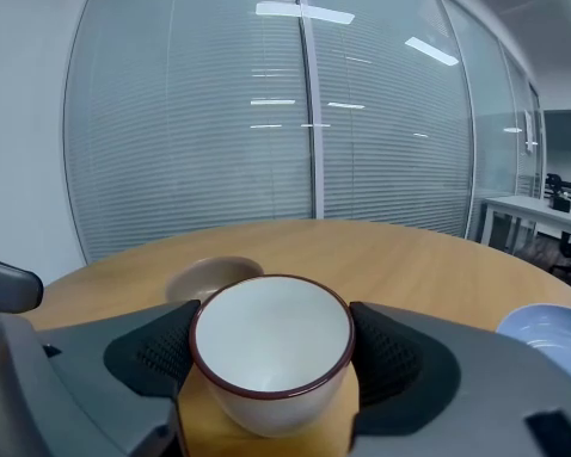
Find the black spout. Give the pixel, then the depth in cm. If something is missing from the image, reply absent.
absent
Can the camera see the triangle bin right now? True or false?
False.
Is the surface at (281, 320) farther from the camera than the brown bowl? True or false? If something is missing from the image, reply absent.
False.
